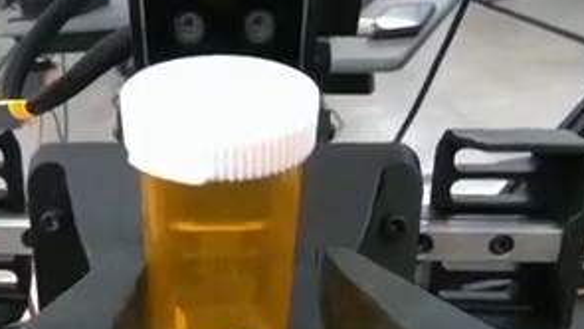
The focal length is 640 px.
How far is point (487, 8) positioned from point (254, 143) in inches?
183.74

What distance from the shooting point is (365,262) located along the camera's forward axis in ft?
0.332

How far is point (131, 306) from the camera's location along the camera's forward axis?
0.083 m

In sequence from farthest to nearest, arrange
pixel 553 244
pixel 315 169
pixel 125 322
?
pixel 553 244, pixel 315 169, pixel 125 322

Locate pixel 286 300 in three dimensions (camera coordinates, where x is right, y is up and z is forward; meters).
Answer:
(-0.001, -0.021, 0.100)

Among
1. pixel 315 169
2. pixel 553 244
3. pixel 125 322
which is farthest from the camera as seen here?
pixel 553 244

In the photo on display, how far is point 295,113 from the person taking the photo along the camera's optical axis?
0.084m

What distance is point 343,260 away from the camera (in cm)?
10.1

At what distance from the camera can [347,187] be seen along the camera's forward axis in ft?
0.477

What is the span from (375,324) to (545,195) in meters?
0.109

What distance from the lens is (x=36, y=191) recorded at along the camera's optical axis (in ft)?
0.477

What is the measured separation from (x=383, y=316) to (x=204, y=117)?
0.109 ft

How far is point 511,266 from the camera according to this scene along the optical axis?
0.182m

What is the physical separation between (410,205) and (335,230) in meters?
0.023

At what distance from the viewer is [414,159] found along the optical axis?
0.152m

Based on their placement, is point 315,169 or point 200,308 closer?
point 200,308

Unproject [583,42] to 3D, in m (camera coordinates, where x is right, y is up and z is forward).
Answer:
(1.484, 0.634, 3.676)

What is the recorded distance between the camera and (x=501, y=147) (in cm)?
16.8

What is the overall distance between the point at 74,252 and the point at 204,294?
67mm

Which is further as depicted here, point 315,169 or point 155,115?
point 315,169

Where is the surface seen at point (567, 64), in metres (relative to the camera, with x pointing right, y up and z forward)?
(1.306, 0.485, 3.408)

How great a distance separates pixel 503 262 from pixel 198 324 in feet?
0.356
